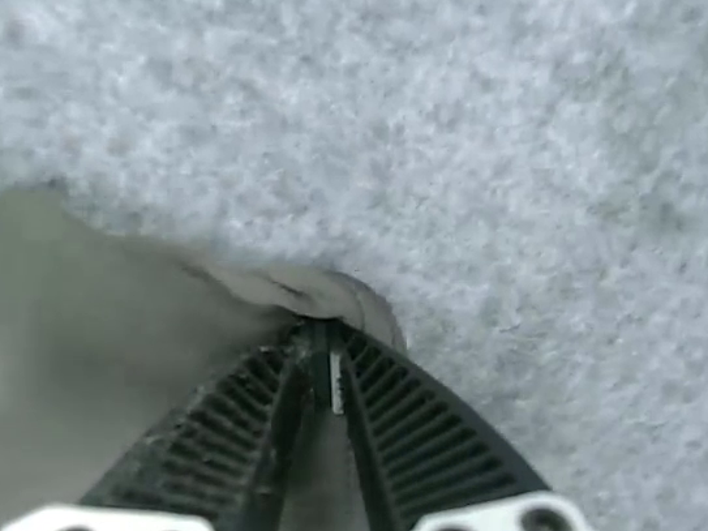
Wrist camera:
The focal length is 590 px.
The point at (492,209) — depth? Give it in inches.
4.8in
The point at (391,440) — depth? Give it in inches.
3.8in
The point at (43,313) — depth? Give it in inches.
4.5in
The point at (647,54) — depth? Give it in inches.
4.6in
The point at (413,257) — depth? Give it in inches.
4.8in
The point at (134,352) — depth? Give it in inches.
4.7in
